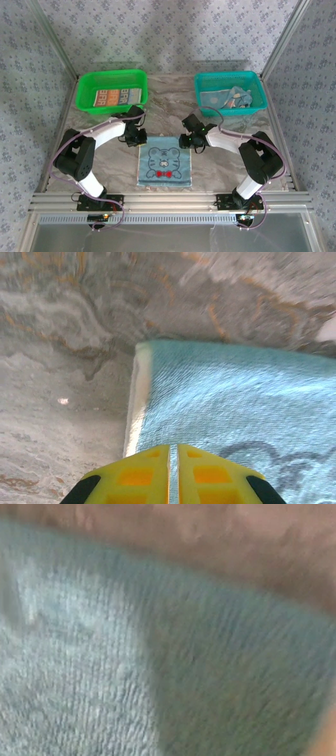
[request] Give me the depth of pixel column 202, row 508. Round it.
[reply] ~0.10 m
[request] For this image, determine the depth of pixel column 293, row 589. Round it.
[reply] ~0.10 m
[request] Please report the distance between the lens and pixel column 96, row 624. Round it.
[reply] ~0.10 m
